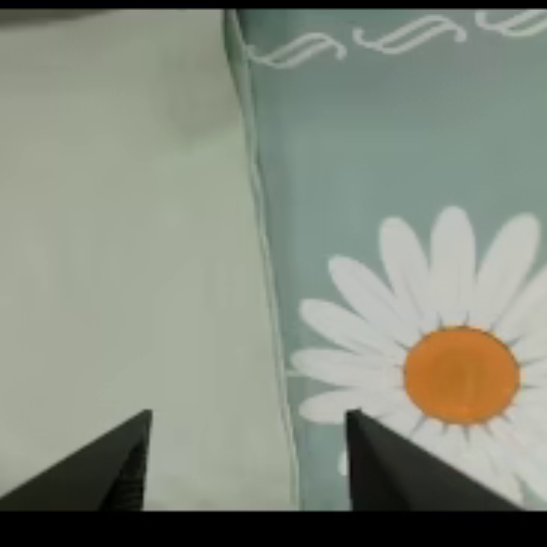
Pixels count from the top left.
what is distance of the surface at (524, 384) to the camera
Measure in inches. 9.2 in
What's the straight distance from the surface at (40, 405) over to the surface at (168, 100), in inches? 5.9 in
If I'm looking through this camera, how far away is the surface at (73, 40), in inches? 9.4 in
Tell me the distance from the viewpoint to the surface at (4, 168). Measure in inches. 10.4 in
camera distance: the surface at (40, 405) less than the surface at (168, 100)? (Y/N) N
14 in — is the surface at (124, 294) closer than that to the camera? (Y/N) Y
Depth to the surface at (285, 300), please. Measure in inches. 9.8 in
